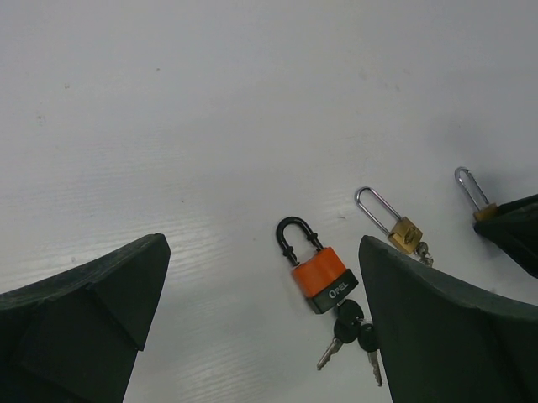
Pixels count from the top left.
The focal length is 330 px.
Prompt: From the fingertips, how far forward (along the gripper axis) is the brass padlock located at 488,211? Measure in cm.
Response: about 14.8cm

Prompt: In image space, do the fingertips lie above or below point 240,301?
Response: above

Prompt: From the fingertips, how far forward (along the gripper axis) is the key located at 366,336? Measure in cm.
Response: about 1.3cm

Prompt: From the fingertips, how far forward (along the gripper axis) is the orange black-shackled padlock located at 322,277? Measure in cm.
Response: about 4.7cm

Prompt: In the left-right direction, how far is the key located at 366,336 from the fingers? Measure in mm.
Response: 90mm to the right

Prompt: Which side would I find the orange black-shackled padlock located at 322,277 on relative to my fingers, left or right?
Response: right

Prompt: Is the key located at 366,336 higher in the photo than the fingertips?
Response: no

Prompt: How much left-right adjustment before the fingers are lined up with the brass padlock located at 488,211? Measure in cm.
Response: 24.8cm to the right

